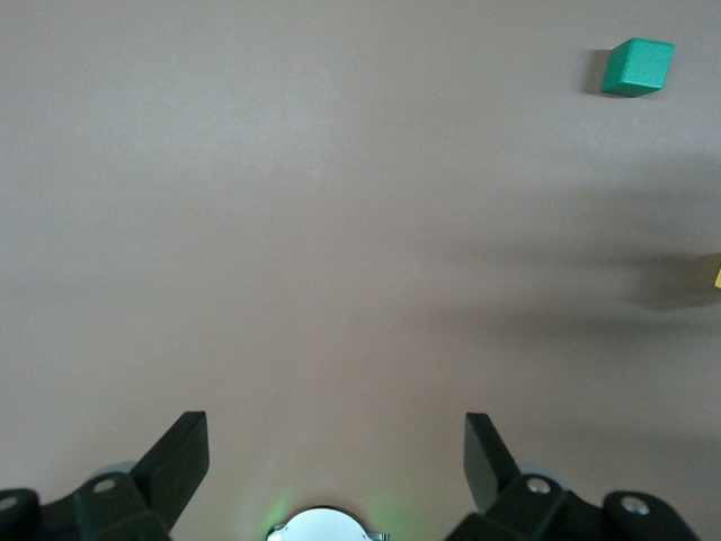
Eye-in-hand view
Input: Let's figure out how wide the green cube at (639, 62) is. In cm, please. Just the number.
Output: 6.4
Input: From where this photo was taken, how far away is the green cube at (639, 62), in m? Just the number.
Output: 0.501
